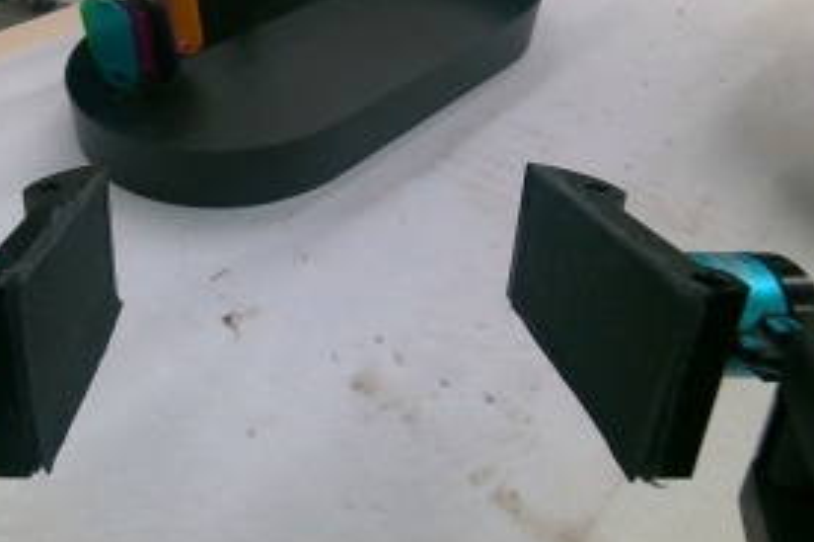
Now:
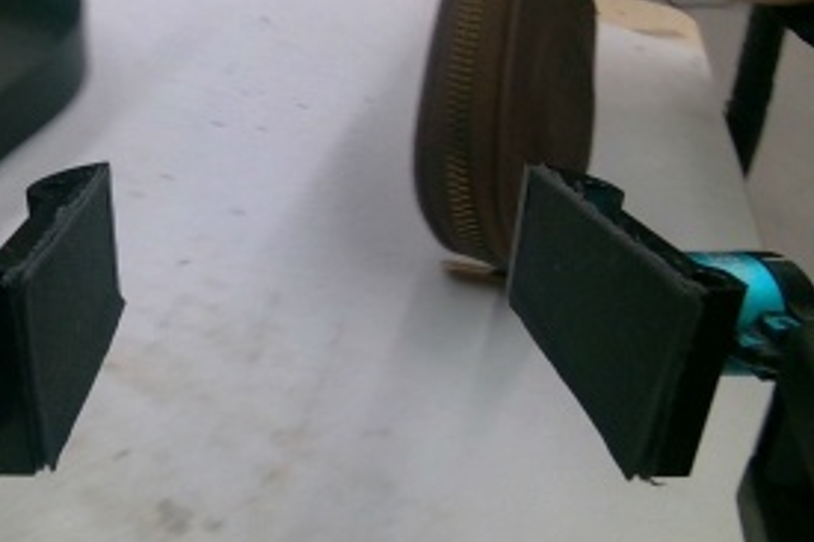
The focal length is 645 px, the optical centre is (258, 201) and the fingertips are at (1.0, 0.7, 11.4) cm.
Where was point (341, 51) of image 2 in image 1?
[758, 41]
